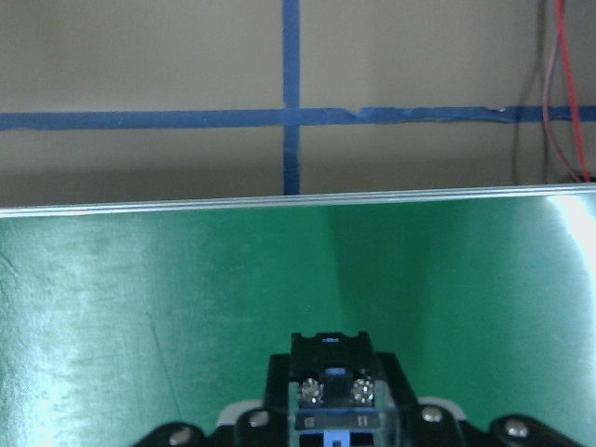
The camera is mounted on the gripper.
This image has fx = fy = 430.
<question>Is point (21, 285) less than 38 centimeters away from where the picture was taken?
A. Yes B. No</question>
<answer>A</answer>
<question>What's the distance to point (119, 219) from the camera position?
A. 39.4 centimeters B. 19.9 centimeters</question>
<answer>B</answer>
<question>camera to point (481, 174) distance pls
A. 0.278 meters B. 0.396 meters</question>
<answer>A</answer>
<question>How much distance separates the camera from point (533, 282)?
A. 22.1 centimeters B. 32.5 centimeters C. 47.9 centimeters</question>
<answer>A</answer>
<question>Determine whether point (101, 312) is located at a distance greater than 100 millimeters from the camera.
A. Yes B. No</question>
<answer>A</answer>
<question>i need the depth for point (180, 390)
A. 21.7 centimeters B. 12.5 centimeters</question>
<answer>A</answer>
